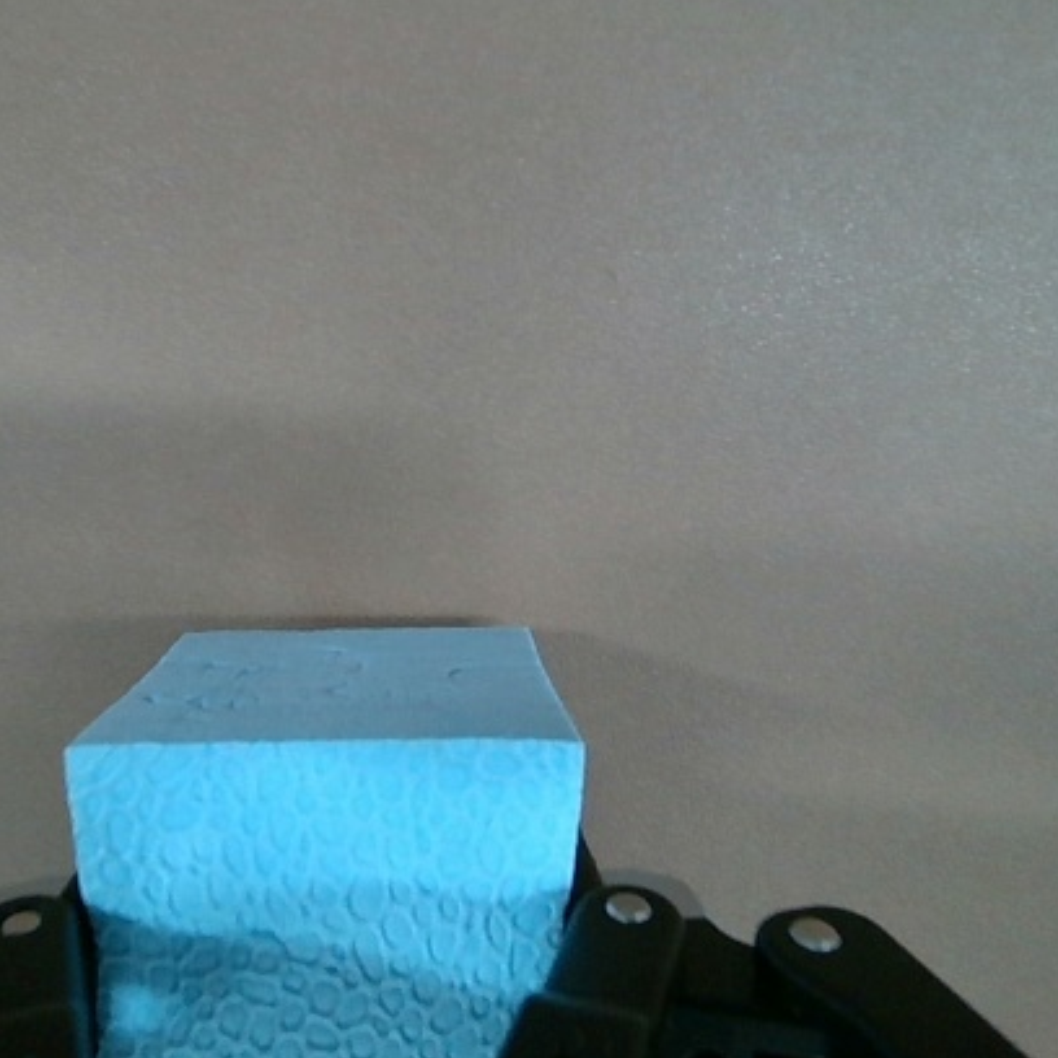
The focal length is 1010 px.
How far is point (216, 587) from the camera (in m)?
0.19
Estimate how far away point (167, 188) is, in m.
0.18
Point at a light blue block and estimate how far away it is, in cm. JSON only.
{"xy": [325, 818], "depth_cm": 11.6}
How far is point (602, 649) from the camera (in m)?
0.19
